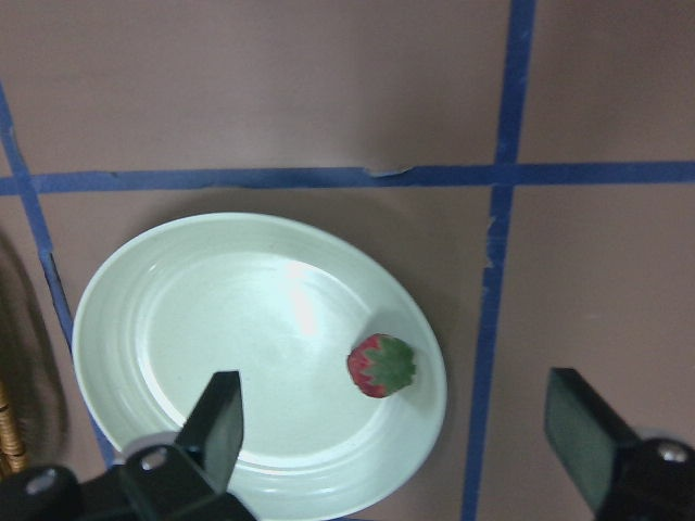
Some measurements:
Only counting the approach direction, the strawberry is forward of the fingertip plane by 8.9 cm.
